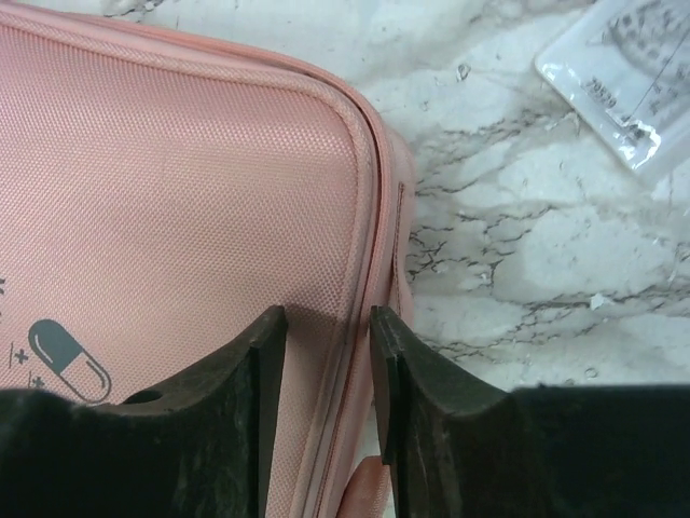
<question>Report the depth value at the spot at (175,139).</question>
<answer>13.7 cm</answer>
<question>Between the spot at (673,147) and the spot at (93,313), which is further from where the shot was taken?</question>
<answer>The spot at (673,147)</answer>
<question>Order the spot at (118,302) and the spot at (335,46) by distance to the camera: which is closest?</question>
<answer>The spot at (118,302)</answer>
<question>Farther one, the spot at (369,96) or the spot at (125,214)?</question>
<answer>The spot at (369,96)</answer>
